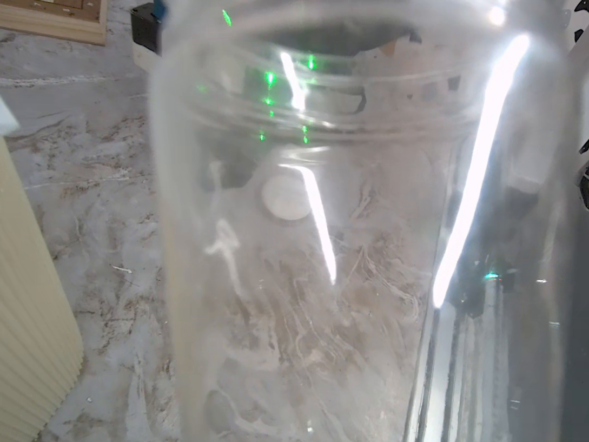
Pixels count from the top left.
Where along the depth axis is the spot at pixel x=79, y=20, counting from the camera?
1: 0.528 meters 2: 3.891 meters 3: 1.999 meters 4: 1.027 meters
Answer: 1
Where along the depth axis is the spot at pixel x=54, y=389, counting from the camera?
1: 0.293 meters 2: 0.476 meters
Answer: 1
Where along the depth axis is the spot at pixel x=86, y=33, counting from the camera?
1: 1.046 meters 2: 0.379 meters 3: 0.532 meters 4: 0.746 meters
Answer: 3
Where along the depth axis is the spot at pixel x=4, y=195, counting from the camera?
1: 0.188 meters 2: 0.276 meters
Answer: 1
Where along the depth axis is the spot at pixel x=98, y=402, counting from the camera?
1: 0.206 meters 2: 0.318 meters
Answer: 2
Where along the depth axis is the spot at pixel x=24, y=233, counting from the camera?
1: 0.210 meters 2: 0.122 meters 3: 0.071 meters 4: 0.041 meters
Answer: 1
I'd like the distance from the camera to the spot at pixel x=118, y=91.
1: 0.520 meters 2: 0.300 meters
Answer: 1
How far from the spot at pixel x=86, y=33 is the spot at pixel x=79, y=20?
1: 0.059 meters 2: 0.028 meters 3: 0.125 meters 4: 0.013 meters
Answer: 4
